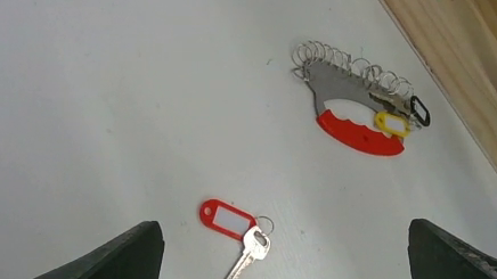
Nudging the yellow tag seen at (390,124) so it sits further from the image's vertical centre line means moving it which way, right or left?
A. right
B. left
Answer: A.
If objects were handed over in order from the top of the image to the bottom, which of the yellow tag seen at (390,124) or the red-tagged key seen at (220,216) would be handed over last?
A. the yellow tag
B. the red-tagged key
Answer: B.
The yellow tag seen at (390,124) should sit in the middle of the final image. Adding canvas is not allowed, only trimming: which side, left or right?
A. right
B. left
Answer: B.
